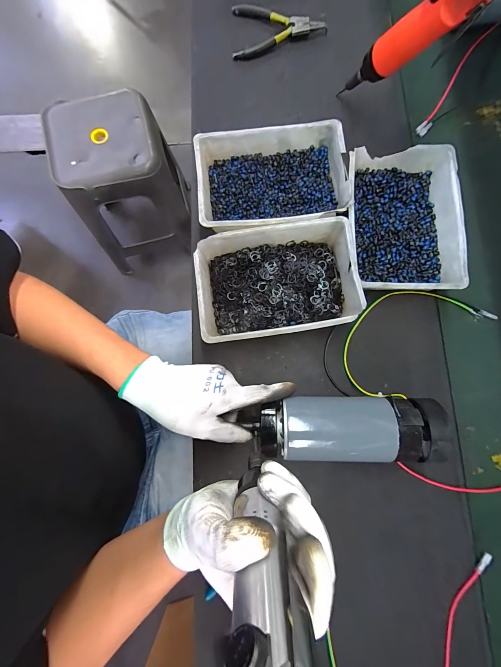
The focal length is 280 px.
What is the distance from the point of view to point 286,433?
12.37 inches

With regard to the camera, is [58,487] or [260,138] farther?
[260,138]

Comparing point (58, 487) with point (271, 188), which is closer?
point (58, 487)

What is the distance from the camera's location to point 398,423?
0.299 meters

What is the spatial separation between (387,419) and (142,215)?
52.57 inches

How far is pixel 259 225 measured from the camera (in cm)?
36.7

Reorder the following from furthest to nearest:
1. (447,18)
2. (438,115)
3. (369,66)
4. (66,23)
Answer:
(66,23) → (438,115) → (369,66) → (447,18)

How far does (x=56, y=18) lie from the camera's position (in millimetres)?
1630

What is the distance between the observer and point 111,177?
0.765m

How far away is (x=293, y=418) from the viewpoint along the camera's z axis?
0.319 meters

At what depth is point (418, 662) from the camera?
0.331 meters

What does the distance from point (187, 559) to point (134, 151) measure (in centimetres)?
92.4

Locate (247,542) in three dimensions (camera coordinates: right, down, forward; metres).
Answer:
(-0.002, 0.120, 0.160)

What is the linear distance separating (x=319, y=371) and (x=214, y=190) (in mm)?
302

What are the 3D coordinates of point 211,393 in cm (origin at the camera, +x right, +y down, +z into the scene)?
(-4.2, 6.4, 29.9)

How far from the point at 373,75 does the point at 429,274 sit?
0.289 meters

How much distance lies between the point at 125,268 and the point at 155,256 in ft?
0.457

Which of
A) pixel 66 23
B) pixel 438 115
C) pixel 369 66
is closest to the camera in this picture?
pixel 369 66

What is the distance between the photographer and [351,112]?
46.0 centimetres

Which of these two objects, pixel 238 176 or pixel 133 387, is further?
pixel 238 176

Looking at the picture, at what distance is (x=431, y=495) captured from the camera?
0.355 metres

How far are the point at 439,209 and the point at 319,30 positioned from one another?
0.376 m

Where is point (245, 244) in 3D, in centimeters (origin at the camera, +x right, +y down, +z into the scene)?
(-0.6, -12.3, 38.4)
